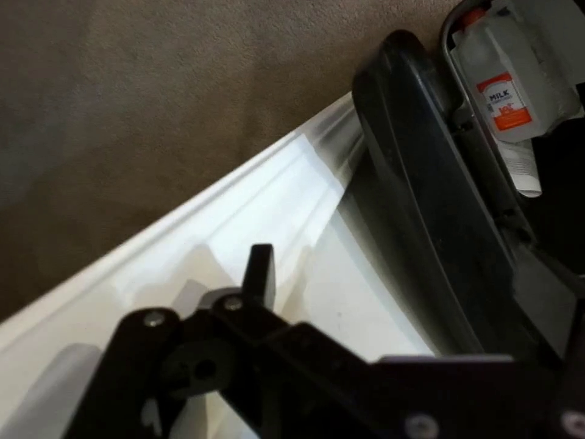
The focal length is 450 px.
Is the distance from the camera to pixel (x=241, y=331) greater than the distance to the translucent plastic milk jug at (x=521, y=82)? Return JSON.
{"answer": false}

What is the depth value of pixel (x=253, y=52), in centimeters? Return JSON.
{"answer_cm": 115.2}

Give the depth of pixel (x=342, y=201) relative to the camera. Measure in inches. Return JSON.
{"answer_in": 14.2}

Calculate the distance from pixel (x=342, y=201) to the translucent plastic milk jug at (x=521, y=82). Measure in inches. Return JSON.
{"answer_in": 23.4}

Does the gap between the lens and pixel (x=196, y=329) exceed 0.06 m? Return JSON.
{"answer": true}

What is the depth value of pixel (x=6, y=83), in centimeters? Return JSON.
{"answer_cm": 138.2}

